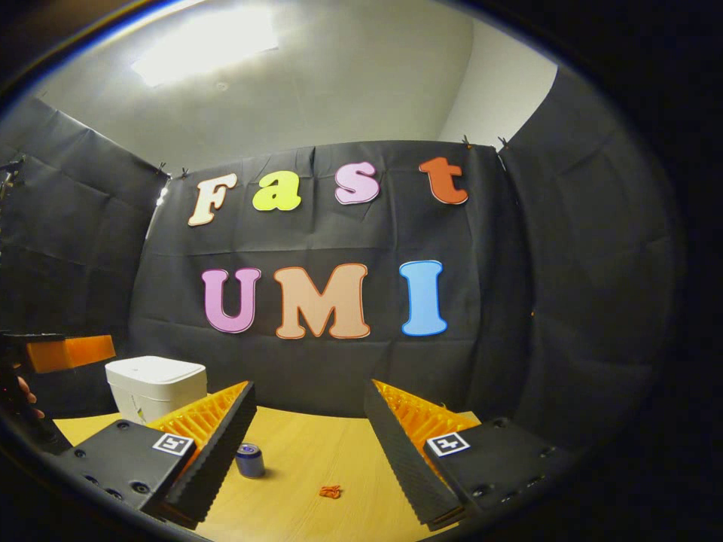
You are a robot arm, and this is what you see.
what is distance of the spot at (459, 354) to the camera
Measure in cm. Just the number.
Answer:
81.9
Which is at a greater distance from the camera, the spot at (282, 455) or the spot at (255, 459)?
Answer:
spot at (282, 455)
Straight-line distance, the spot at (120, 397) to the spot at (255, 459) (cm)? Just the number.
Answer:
34.2
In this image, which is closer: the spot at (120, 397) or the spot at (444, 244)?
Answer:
spot at (120, 397)
